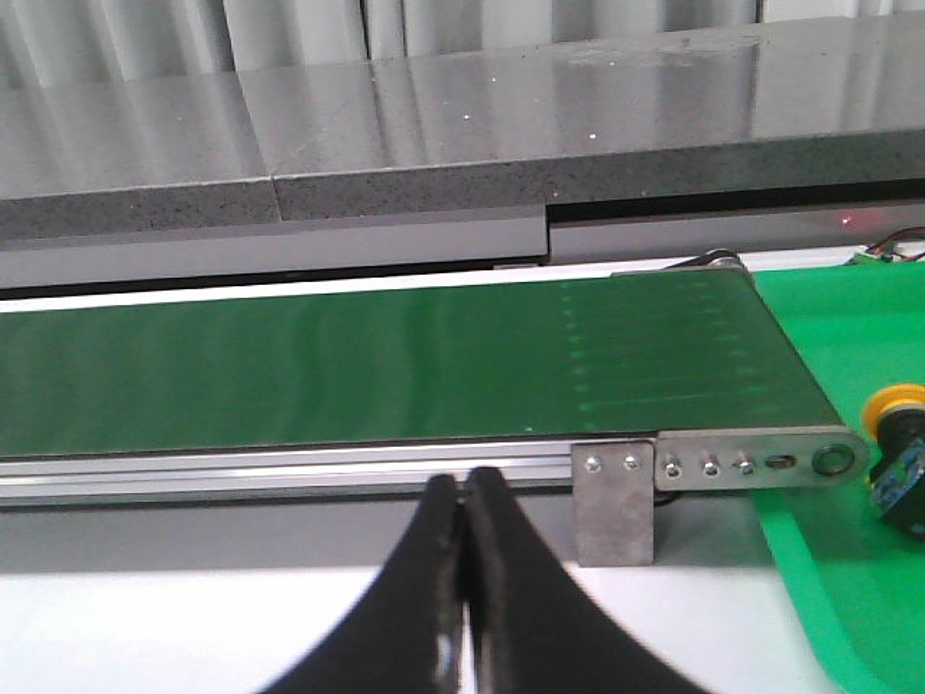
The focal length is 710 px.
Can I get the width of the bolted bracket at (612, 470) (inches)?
1.3 in
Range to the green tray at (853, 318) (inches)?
18.9 in
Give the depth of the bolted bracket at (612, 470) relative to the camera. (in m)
0.298 m
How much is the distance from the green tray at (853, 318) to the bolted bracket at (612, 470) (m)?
0.278 m
